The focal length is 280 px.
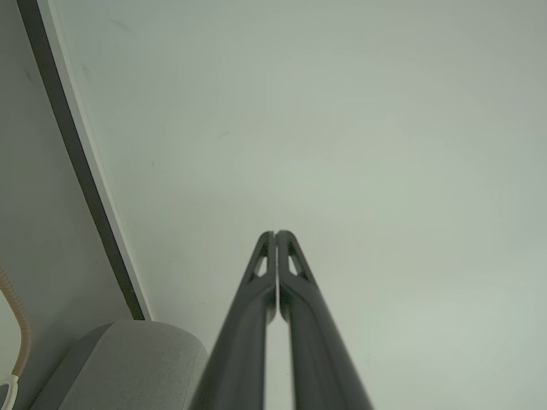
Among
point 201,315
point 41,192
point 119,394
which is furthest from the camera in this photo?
point 201,315

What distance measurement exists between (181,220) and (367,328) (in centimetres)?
70.4

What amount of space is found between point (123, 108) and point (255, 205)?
0.367 metres

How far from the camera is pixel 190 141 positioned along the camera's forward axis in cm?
63.6

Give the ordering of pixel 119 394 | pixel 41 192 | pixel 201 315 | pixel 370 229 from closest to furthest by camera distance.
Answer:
pixel 119 394, pixel 41 192, pixel 370 229, pixel 201 315

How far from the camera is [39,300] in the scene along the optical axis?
56.7 cm

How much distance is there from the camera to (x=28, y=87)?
541 mm

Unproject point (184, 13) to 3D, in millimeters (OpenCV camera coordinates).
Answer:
(-164, -354, 519)

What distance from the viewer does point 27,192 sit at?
0.542 metres

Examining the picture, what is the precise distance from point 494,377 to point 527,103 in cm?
106.0

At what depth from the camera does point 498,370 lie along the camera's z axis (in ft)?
3.327

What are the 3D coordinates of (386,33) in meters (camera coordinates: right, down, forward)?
(0.210, -0.320, 0.526)

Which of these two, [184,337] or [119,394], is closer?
[119,394]

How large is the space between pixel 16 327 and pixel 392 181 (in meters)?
0.752

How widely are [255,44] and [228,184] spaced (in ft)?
1.002

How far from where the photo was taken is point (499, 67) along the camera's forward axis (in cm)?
54.3

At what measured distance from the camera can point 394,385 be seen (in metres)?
1.092

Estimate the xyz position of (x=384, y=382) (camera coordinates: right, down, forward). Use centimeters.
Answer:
(44.9, 71.8, 108.6)

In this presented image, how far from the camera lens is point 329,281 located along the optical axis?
82.9cm

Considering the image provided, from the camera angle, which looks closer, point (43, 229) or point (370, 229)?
point (43, 229)

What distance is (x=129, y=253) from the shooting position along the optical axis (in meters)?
0.799

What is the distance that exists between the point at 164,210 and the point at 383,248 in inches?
23.46
